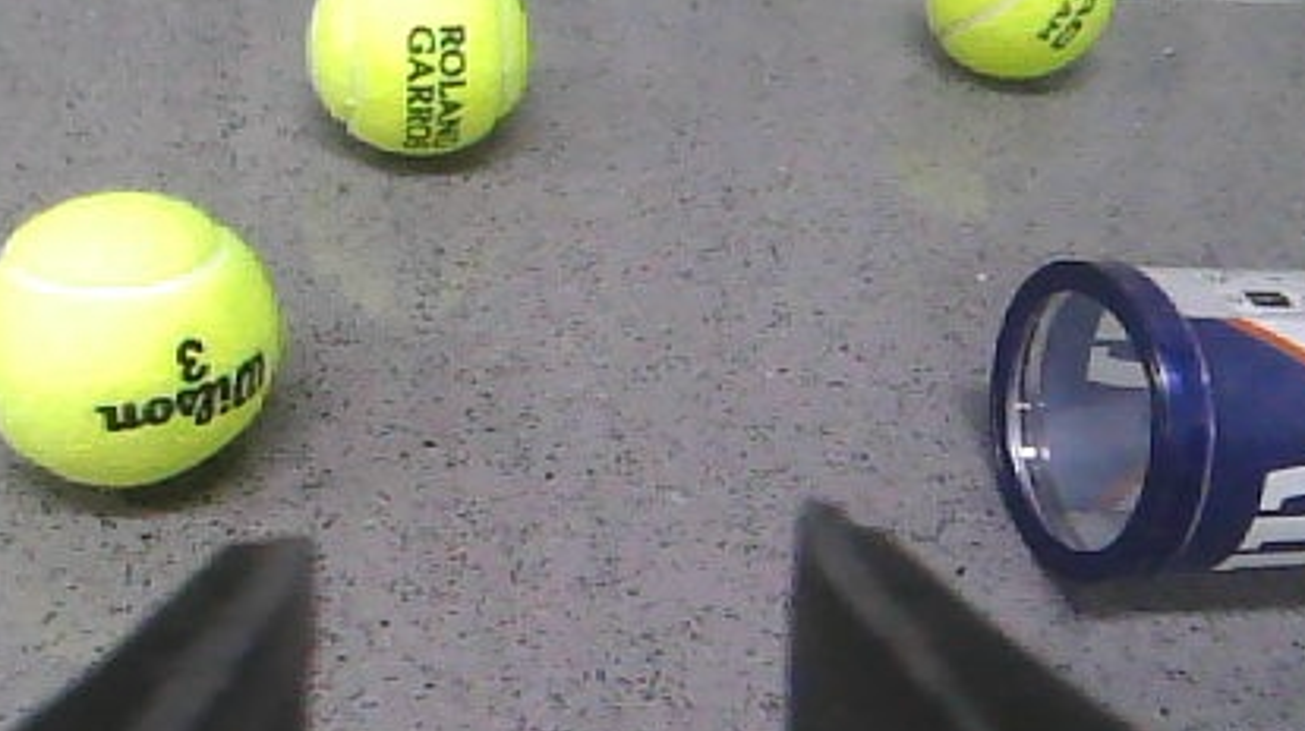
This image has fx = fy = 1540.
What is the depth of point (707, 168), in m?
0.511
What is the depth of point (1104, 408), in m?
0.380
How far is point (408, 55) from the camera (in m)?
0.455
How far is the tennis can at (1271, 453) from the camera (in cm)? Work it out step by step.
Real size ≈ 6.7 cm
Endpoints: (1271, 272), (1271, 568)
Size in the image = 568 − 272 = 296 px
Distance from the camera = focal length × real size / size in the image = 1540 × 6.7 / 296 = 34.9 cm
